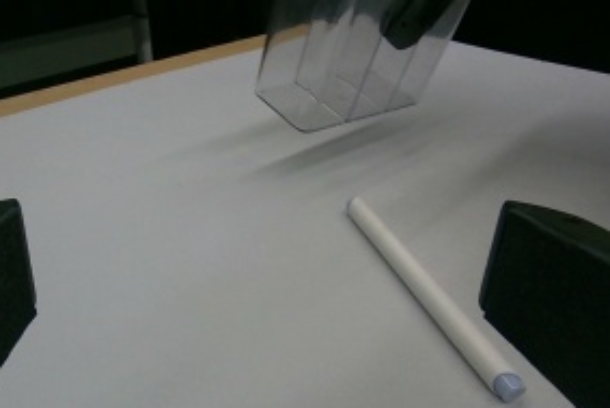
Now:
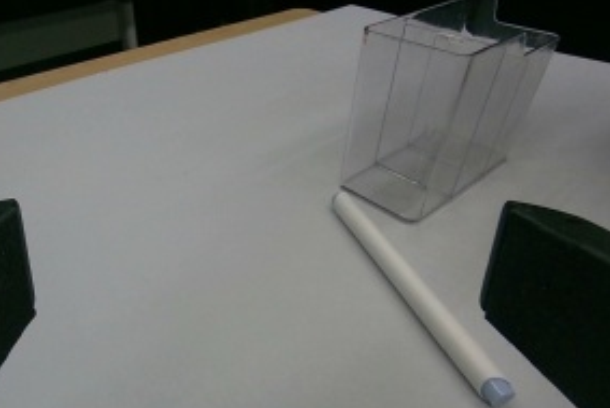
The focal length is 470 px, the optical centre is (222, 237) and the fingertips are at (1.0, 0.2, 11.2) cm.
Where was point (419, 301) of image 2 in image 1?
[430, 299]
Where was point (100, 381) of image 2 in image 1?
[107, 380]
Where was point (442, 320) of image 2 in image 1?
[454, 318]
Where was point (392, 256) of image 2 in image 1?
[404, 257]
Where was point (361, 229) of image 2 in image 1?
[374, 232]
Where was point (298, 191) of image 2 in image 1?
[311, 196]
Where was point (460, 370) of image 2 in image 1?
[472, 366]
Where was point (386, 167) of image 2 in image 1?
[397, 173]
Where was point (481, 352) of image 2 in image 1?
[492, 349]
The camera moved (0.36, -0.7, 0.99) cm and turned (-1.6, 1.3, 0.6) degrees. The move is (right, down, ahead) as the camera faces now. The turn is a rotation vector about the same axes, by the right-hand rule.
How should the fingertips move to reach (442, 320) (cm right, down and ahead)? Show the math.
Same point in image 1: (454, 318)
Lens distortion: small
Without the rotation = (454, 318) rotated by (1.6, -1.3, -0.6) degrees = (441, 301)
Shift in y = 301 − 320 = -19 px
Pixels from centre = 301 − 237 = 64 px
Depth = (focal length × move down − pixels from centre × move ahead) / shift = (470 × (-0.7) − 64 × 0.99) / (-19) = (-329 − 63.36) / (-19) = -392.36 / (-19) = 20.7 cm
Right of the camera = (x − centre x) × depth / focal length = (442 − 222) × 20.7 / 470 = 9.7 cm
Down from the camera = (y − centre y) × depth / focal length = (320 − 237) × 20.7 / 470 = 3.7 cm
From the fingertips = (right, down, depth) − fingertips = (9.7, 3.7, 20.7) − (1.0, 0.2, 11.2) = (8.7, 3.5, 9.5) cm
If I closed now, would that point be between the fingertips? no
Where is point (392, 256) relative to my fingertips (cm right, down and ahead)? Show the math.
Same point in image 1: (404, 257)
Lens distortion: small
Without the rotation = (404, 257) rotated by (1.6, -1.3, -0.6) degrees = (392, 242)
Shift in y = 242 − 256 = -14 px
Pixels from centre = 242 − 237 = 5 px
Depth = (focal length × move down − pixels from centre × move ahead) / shift = (470 × (-0.7) − 5 × 0.99) / (-14) = (-329 − 4.95) / (-14) = -333.95 / (-14) = 23.9 cm
Right of the camera = (x − centre x) × depth / focal length = (392 − 222) × 23.9 / 470 = 8.6 cm
Down from the camera = (y − centre y) × depth / focal length = (256 − 237) × 23.9 / 470 = 1.0 cm
From the fingertips = (right, down, depth) − fingertips = (8.6, 1.0, 23.9) − (1.0, 0.2, 11.2) = (7.6, 0.8, 12.7) cm
If I closed now, would that point be between the fingertips? no
